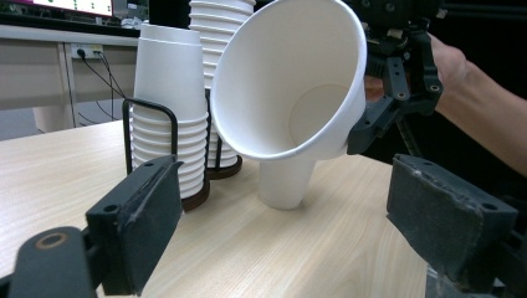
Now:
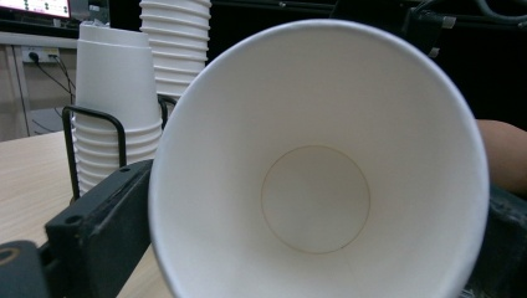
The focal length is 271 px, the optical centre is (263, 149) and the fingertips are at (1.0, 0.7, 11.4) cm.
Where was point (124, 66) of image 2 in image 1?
[178, 62]
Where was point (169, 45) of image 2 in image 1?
[216, 42]
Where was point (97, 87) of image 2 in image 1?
[154, 81]
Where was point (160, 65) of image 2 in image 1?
[208, 61]
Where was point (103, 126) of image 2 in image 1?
[159, 116]
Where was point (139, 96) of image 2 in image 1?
[190, 90]
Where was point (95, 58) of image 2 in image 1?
[153, 55]
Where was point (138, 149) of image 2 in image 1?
[188, 139]
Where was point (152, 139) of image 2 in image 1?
[200, 130]
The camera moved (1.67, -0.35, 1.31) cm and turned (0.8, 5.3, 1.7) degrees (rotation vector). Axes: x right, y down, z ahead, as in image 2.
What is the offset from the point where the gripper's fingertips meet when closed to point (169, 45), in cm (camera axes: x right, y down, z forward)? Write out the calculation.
Match in image 1: (216, 42)
Lens distortion: small
With the camera's turn undone = (216, 42) rotated by (-0.8, -5.3, -1.7) degrees = (187, 46)
Parallax in x = 187 - 169 = 18 px
Pixels from centre = 187 - 263 = -76 px
Depth = (focal length · move right - pixels from centre · move ahead) / parallax = (271 · 1.67 - (-76) · 1.31) / 18 = (452.57 - (-99.56)) / 18 = 552.13 / 18 = 30.7 cm
Right of the camera = (x - centre x) · depth / focal length = (169 - 263) · 30.7 / 271 = -10.6 cm
Down from the camera = (y - centre y) · depth / focal length = (45 - 149) · 30.7 / 271 = -11.8 cm
Offset = (right, down, depth) - fingertips = (-10.6, -11.8, 30.7) - (1.0, 0.7, 11.4) = (-11.6, -12.5, 19.3) cm
Between the fingers? no
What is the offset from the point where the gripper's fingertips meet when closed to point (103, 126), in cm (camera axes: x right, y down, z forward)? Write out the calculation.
Match in image 1: (159, 116)
Lens distortion: small
With the camera's turn undone = (159, 116) rotated by (-0.8, -5.3, -1.7) degrees = (128, 122)
Parallax in x = 128 - 103 = 25 px
Pixels from centre = 128 - 263 = -135 px
Depth = (focal length · move right - pixels from centre · move ahead) / parallax = (271 · 1.67 - (-135) · 1.31) / 25 = (452.57 - (-176.85)) / 25 = 629.42 / 25 = 25.2 cm
Right of the camera = (x - centre x) · depth / focal length = (103 - 263) · 25.2 / 271 = -14.9 cm
Down from the camera = (y - centre y) · depth / focal length = (126 - 149) · 25.2 / 271 = -2.1 cm
Offset = (right, down, depth) - fingertips = (-14.9, -2.1, 25.2) - (1.0, 0.7, 11.4) = (-15.9, -2.8, 13.8) cm
Between the fingers? no
